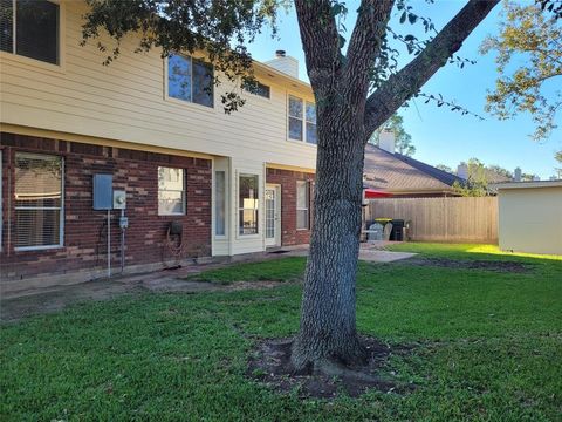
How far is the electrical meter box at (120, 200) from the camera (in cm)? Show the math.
Endpoints: (119, 189), (119, 209)
True size: about 40.6 cm
Size in pixels = 209 - 189 = 20 px
Focal length: about 460 px
Depth = focal length * true size / size in pixels = 460 * 40.6 / 20 = 933.8 cm
